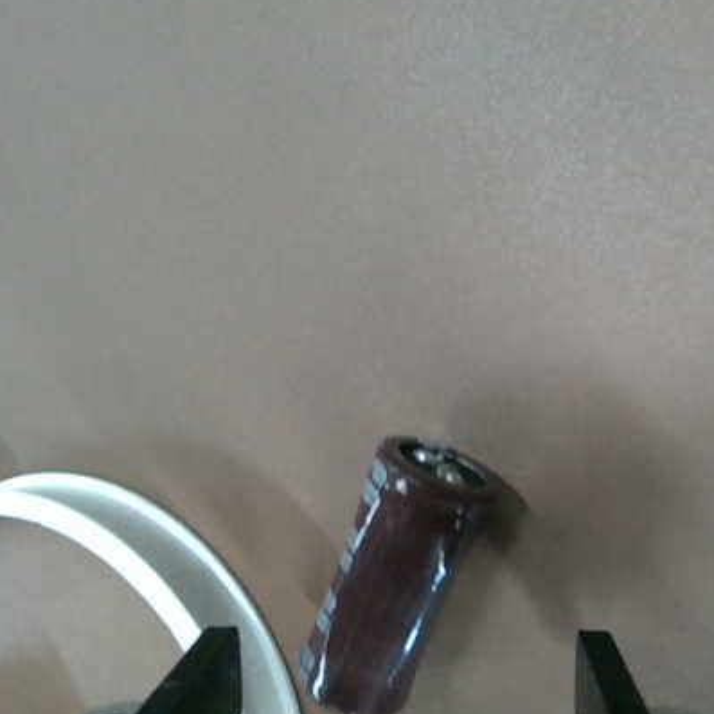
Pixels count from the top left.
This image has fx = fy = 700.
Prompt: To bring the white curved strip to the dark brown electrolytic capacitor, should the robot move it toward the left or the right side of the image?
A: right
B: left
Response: A

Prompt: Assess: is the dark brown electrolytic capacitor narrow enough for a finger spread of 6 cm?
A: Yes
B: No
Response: A

